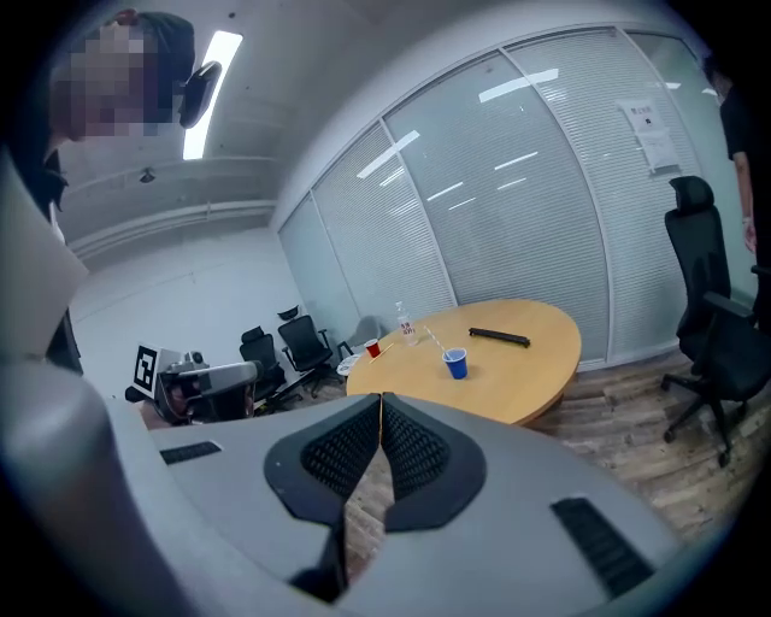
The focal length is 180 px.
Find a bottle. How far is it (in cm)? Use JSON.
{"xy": [407, 328], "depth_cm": 87.3}
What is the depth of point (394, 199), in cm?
134.5
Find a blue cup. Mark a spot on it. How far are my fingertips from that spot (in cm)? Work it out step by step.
Where the fingertips would meet: pixel (375, 391), depth ≈ 10.7 cm
Blue cup: pixel (453, 357), depth ≈ 54.3 cm
Forward = object depth - fingertip depth = 54.3 - 10.7 = 43.6 cm
Right of the fingertips ≈ 21.7 cm
Down from the fingertips ≈ 10.9 cm
Distance = √(forward² + right² + down²) = √(43.6² + 21.7² + 10.9²) = 49.9 cm
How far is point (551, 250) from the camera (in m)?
0.87
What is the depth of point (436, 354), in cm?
71.8
